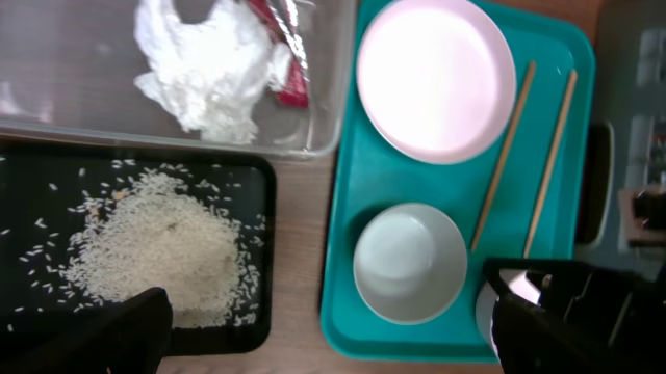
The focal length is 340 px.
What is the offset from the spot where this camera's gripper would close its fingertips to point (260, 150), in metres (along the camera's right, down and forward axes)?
(-0.062, -0.066, 0.194)

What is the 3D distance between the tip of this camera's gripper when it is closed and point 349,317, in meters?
0.299

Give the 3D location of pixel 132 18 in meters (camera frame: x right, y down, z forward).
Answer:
(-0.195, -0.165, 0.324)

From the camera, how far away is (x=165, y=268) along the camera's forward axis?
33.5 centimetres

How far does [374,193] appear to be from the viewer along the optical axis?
377 millimetres

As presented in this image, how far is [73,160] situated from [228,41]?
0.185m

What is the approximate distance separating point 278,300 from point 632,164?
0.421 metres

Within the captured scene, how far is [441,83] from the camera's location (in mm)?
387

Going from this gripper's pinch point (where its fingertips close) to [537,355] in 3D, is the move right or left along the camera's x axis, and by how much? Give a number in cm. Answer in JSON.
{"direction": "right", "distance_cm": 4.8}

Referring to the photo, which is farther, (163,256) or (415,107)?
(415,107)

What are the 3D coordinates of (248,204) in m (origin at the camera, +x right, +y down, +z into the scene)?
(-0.089, 0.016, 0.350)

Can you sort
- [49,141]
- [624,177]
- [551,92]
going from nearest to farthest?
1. [49,141]
2. [624,177]
3. [551,92]

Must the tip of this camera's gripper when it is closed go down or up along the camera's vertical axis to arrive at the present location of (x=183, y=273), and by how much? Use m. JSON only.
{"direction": "down", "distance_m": 0.052}

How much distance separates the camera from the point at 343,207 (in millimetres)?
369

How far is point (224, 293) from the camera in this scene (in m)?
0.346

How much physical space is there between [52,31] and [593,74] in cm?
59.6

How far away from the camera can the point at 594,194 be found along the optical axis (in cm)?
41.1

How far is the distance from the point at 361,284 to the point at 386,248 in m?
0.049

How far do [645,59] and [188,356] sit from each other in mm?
590

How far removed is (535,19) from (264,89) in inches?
13.12

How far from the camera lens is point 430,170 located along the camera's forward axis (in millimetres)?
389

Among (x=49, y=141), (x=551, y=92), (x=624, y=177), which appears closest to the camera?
(x=49, y=141)

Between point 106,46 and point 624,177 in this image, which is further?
point 624,177

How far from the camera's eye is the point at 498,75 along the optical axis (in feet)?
1.284

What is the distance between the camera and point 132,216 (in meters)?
0.328

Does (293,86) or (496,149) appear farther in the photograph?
(496,149)

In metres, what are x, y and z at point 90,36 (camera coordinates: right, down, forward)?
(-0.232, -0.144, 0.318)
